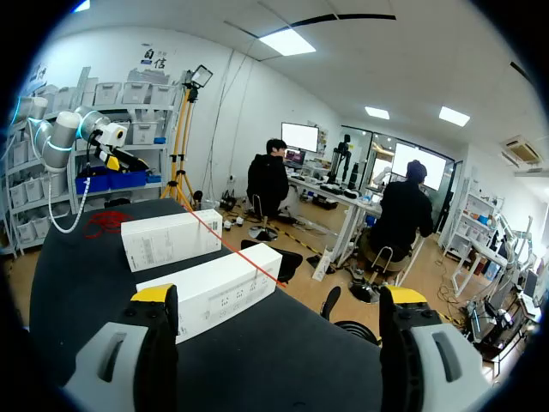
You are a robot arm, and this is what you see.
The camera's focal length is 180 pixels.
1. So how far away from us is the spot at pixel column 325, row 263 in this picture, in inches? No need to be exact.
61 inches.
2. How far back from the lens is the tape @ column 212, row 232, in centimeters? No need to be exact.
46 centimeters.
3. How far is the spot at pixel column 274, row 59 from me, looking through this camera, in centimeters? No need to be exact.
229 centimeters.
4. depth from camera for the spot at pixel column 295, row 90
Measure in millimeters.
3358 millimeters.
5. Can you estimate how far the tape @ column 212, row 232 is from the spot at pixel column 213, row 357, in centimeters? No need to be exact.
32 centimeters.
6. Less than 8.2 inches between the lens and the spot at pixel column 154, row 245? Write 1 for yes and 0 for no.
0
